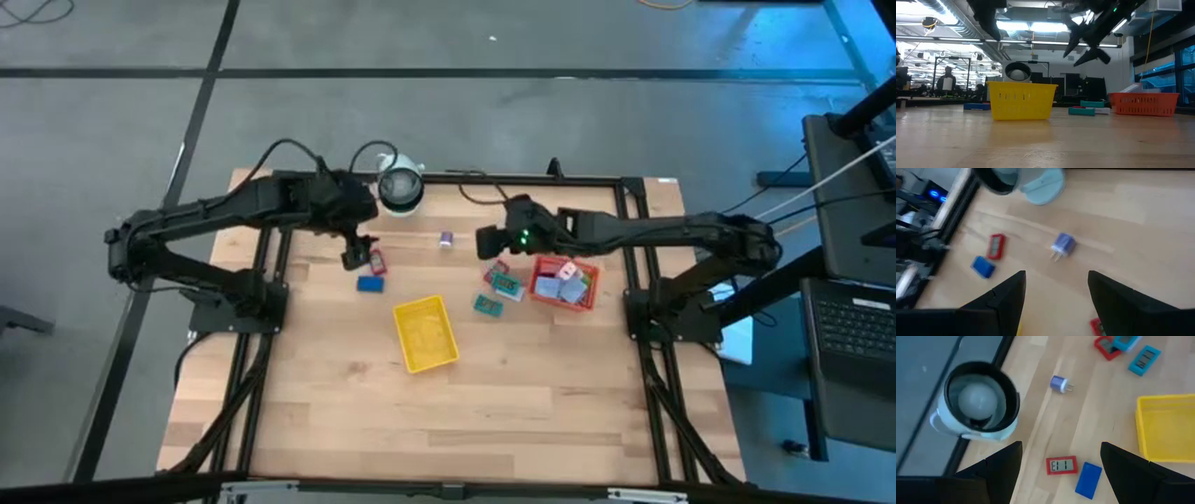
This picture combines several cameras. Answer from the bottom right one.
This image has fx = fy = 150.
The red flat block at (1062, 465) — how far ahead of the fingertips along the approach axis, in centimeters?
about 16.3cm
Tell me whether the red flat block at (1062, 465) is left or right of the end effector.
right
